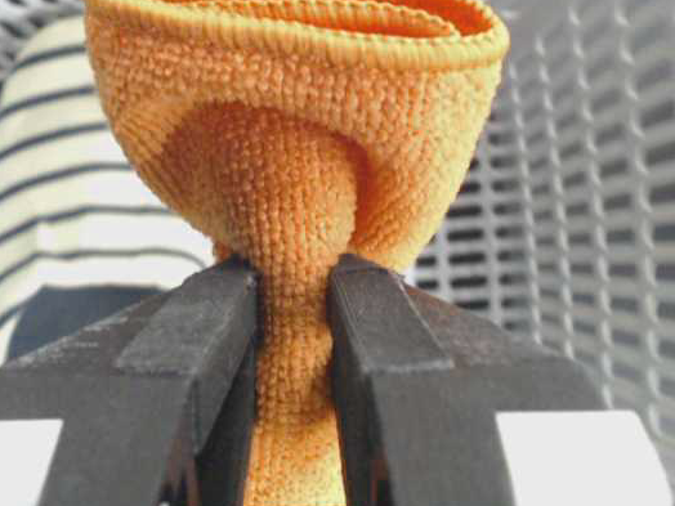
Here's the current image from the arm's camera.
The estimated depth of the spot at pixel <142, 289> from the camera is thirty-seven centimetres.
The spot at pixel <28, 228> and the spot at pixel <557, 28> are twenty-six centimetres apart.
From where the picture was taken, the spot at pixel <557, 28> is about thirty-nine centimetres away.
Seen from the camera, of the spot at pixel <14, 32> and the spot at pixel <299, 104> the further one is the spot at pixel <14, 32>.
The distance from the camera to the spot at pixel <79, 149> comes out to thirty-five centimetres.
